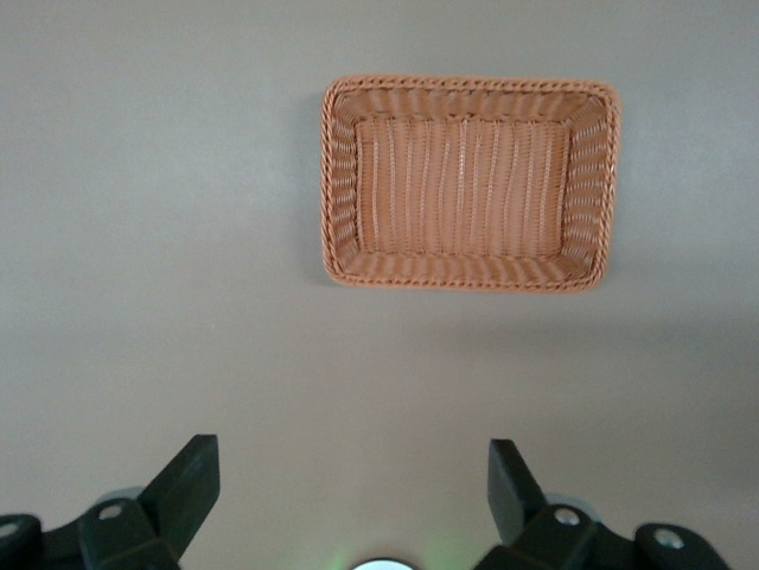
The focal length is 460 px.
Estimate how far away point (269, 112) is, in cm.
58.9
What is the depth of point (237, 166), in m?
0.603
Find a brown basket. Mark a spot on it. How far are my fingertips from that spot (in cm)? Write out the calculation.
Where the fingertips would meet: at (354, 464), depth ≈ 16.4 cm
Brown basket: at (469, 86), depth ≈ 52.2 cm
Ahead = object depth - fingertip depth = 52.2 - 16.4 = 35.8 cm
Right of the fingertips ≈ 10.8 cm
Down from the fingertips ≈ -29.5 cm
Straight-line distance = √(ahead² + right² + down²) = √(35.8² + 10.8² + (-29.5)²) = 47.6 cm
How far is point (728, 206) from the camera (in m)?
0.594
